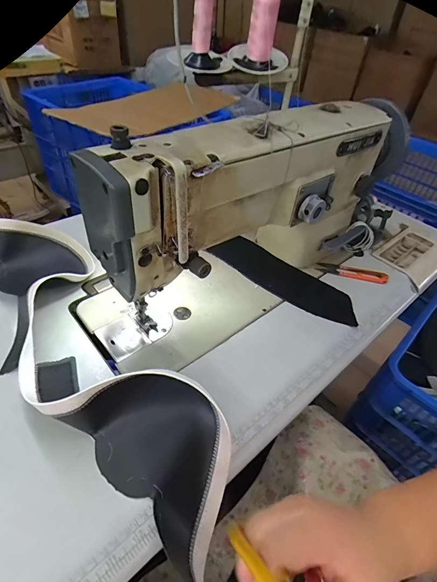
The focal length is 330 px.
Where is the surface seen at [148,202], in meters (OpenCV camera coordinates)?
(-0.061, -0.076, 0.283)

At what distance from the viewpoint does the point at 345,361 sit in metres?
0.446

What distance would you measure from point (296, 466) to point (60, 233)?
49.6 cm

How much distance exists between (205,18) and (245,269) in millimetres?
450

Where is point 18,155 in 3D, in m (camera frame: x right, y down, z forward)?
(-1.022, -0.692, 1.674)

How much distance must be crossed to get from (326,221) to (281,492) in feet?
1.442

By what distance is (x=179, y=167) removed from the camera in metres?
0.260

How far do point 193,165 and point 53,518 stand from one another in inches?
13.29

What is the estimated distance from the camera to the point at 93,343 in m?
0.418

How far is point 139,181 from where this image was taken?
26.6cm

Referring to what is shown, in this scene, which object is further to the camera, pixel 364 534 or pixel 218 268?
pixel 218 268

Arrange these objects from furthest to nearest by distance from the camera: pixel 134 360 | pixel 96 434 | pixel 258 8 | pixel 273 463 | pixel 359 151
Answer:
pixel 258 8, pixel 273 463, pixel 359 151, pixel 134 360, pixel 96 434

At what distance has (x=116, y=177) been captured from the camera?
26.2 cm

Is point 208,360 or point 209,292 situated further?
point 209,292

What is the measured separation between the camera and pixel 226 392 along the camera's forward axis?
1.285ft

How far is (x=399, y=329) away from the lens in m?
1.234

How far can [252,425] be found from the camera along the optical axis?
36.7 cm

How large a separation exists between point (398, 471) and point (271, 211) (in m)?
0.665

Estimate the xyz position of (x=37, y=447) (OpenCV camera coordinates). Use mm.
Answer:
(-181, 157, 328)

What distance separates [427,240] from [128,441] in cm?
65.7

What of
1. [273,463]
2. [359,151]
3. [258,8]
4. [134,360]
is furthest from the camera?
[258,8]

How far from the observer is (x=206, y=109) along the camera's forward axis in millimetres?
1252

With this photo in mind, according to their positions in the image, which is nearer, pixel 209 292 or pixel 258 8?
pixel 209 292
